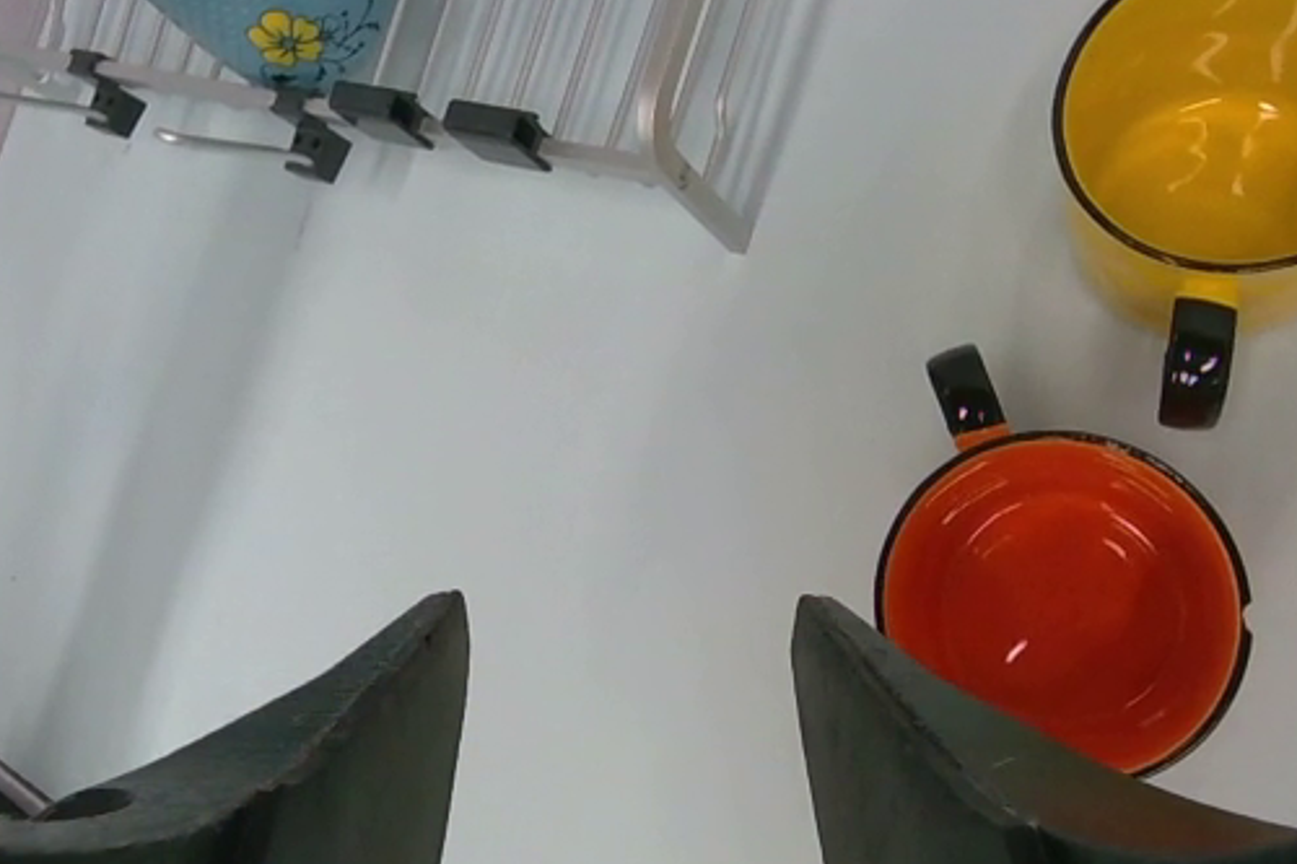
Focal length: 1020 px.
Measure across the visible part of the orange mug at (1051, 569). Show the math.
Real size ≈ 8.5 cm
Edge pixels: (918, 489), (1238, 682)
Size in pixels = √((1238 - 918)² + (682 - 489)²) = 374 px
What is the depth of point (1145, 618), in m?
0.304
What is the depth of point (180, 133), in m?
0.518
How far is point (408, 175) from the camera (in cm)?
45.5
